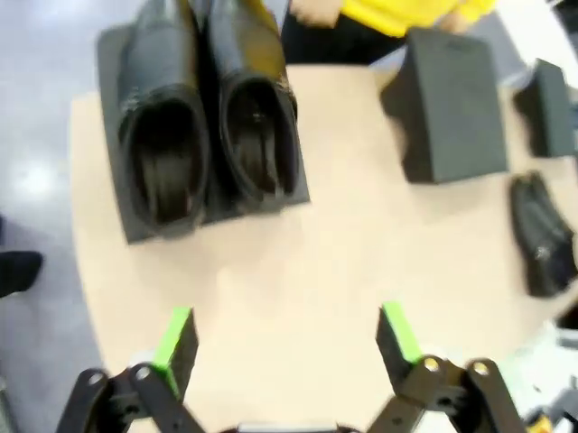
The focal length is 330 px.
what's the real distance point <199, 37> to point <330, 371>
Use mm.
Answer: Around 450 mm
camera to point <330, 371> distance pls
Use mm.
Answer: Around 419 mm
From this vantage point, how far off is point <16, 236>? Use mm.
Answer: Around 1024 mm
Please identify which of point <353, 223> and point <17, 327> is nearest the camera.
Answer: Point <353, 223>
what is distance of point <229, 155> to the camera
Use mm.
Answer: Around 268 mm
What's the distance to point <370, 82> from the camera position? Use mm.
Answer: Around 509 mm
